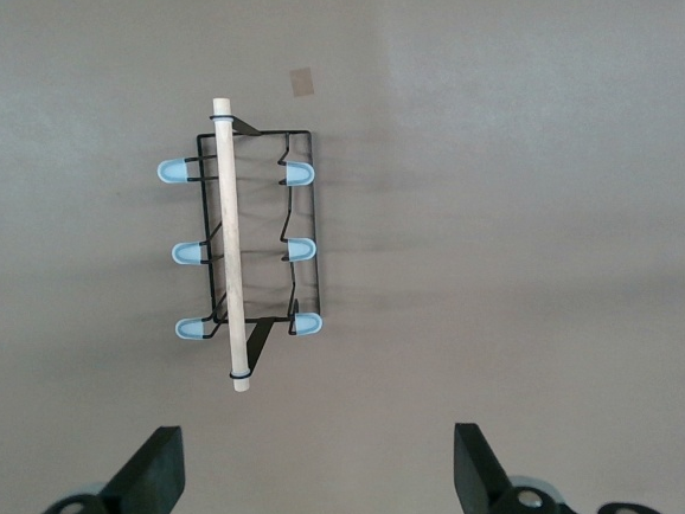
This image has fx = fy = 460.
### What is the depth value of the black cup holder? I need it in mm. Roughly is fine.
563 millimeters

